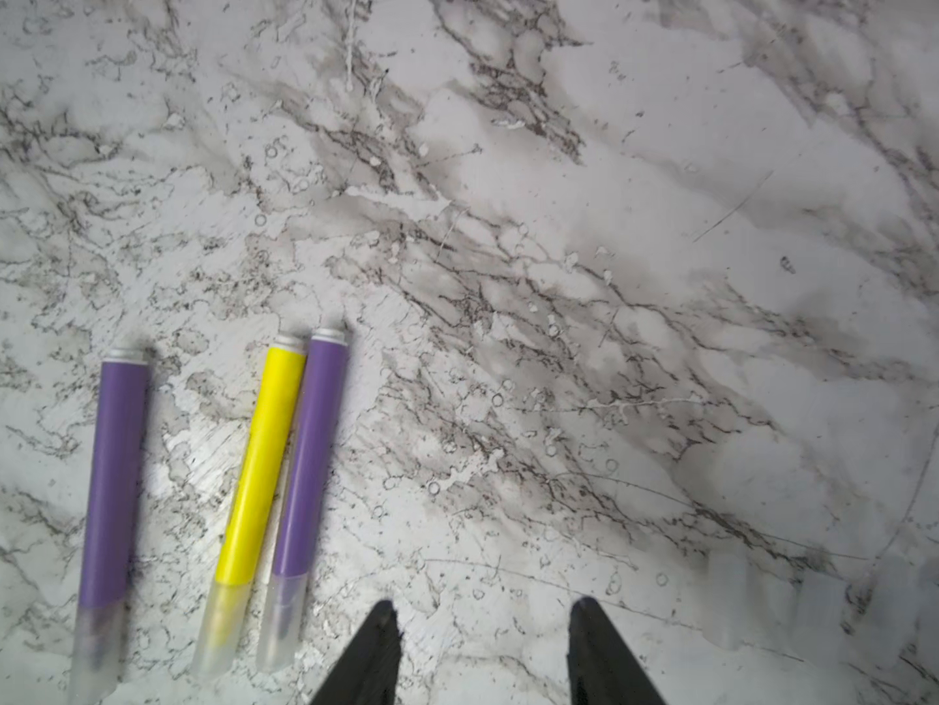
Input: If the end effector travels 20 centimeters straight along where it's pointed, does it stop short of the blurred translucent shapes? (yes/no)
Output: no
Input: Tell me the along-axis distance from the gripper's tips to the lone purple capped pen @ 111,474.
Output: 8.1 centimeters.
Input: Measured only along the gripper's pointing direction, how far away from the fingertips is the yellow capped pen @ 261,467?
Output: About 8.6 centimeters along the axis.
Input: I need to line up with the blurred translucent shapes. How far sideways?
Output: 18.9 centimeters to the right.
Input: do i go right to grab the lone purple capped pen @ 111,474? (yes/no)
Output: no
Input: Is the yellow capped pen @ 261,467 on the left or right of the gripper as seen in the photo?
Output: Left, judging by the image.
